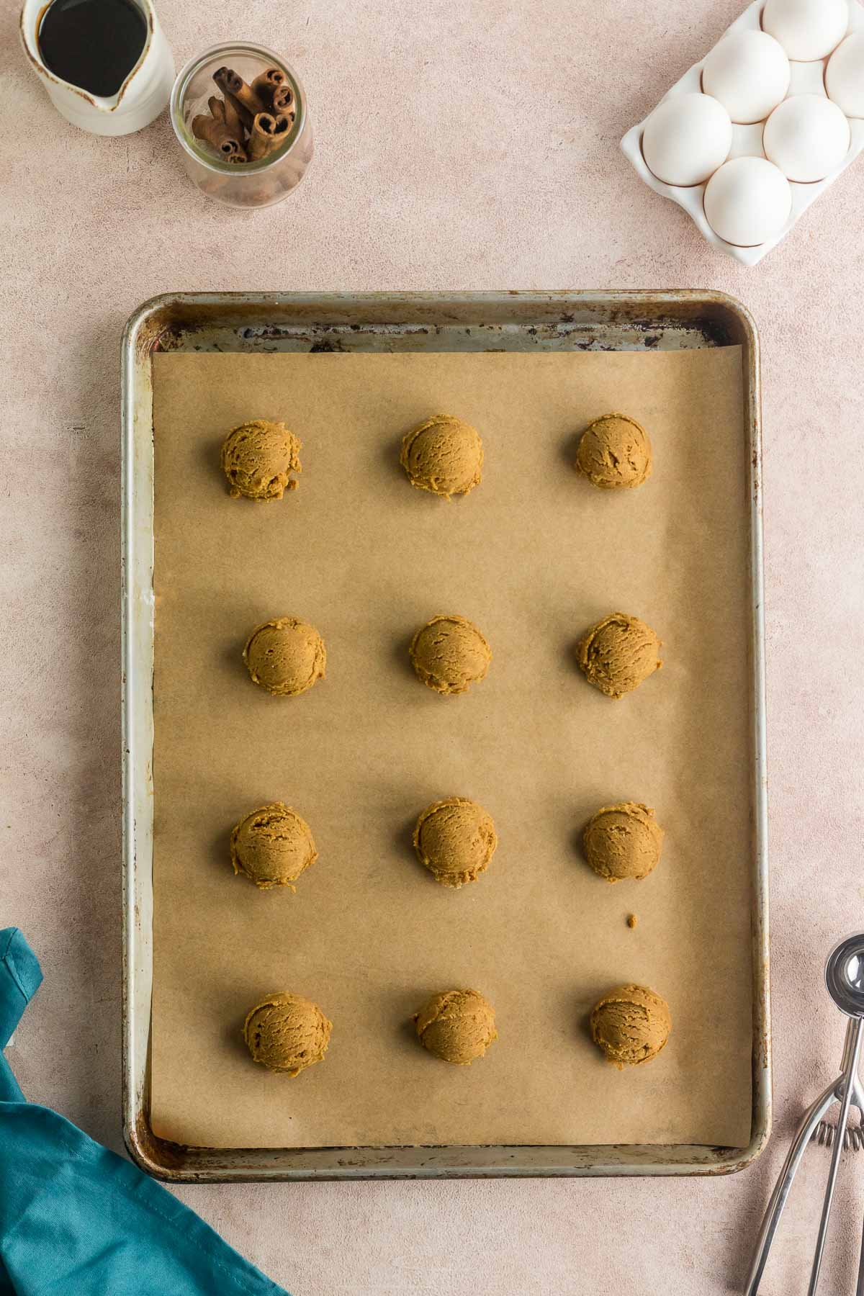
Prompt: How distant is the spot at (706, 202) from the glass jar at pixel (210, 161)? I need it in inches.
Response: 10.0 inches.

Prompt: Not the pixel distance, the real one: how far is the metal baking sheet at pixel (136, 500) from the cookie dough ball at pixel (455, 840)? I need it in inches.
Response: 9.2 inches.

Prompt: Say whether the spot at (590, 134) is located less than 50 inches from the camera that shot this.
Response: Yep.

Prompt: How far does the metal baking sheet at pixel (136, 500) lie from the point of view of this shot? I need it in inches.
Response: 26.0 inches.

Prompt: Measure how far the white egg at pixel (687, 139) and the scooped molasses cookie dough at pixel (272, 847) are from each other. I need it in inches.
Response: 16.3 inches.

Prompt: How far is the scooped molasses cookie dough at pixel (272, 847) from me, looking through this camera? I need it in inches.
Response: 25.4 inches.

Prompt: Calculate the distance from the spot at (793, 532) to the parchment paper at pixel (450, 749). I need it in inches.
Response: 8.7 inches.

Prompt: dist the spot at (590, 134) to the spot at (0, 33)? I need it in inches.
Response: 12.6 inches.

